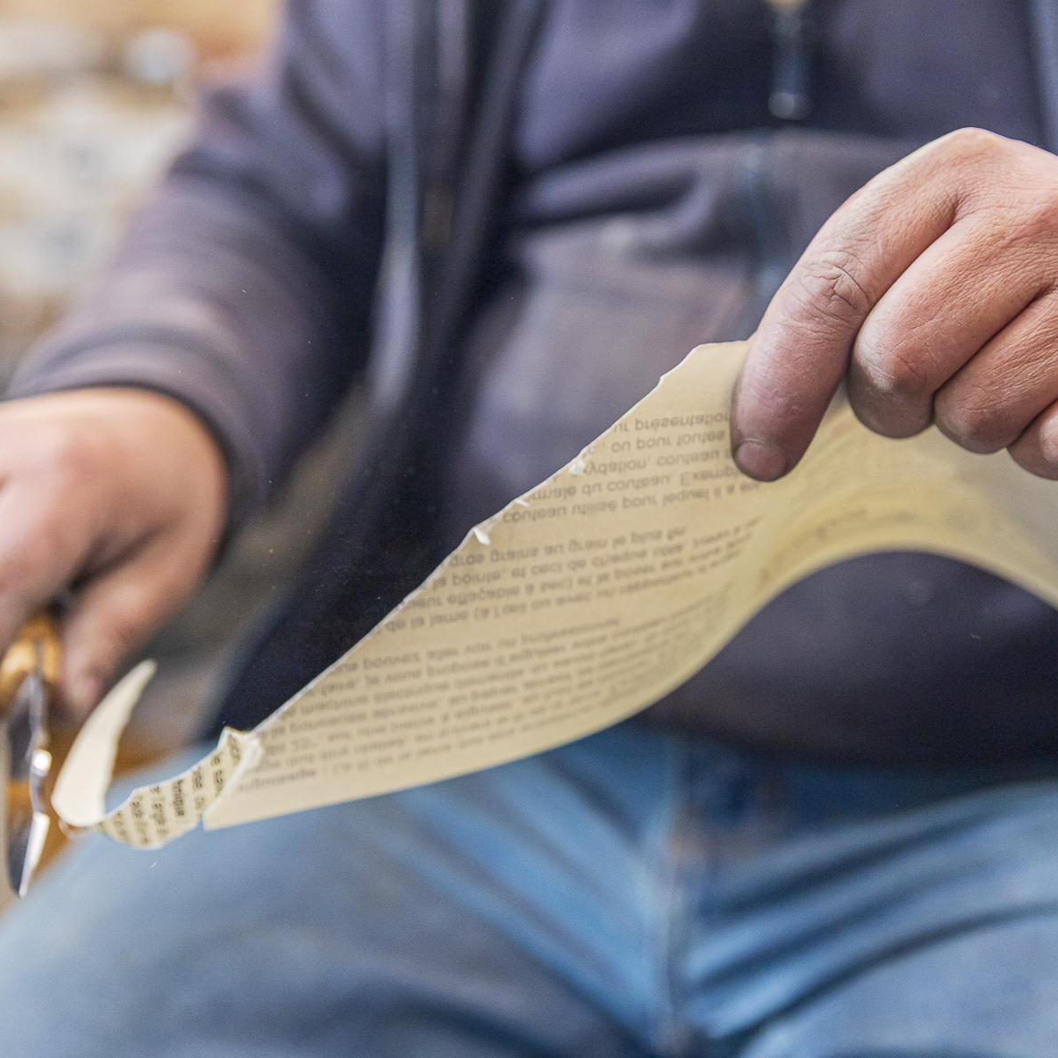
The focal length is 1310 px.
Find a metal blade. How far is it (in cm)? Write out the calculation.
Pixel: (27, 782)
Edge pixels: (23, 896), (31, 673)
Size in pixels = √((31 − 23)² + (896 − 673)²) = 223 px
Actual size ≈ 4.8 cm
Distance = focal length × actual size / size in pixels = 1310 × 4.8 / 223 = 28.2 cm
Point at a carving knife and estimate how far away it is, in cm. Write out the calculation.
Pixel: (28, 745)
Edge pixels: (21, 896), (31, 619)
Size in pixels = √((31 − 21)² + (896 − 619)²) = 277 px
Actual size ≈ 6.3 cm
Distance = focal length × actual size / size in pixels = 1310 × 6.3 / 277 = 29.8 cm
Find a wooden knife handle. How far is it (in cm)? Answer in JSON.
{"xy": [27, 661], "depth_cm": 31.4}
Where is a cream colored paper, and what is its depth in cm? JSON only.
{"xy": [633, 600], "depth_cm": 27.6}
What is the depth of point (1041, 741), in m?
0.422
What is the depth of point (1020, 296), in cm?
23.8
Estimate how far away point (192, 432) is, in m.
0.396
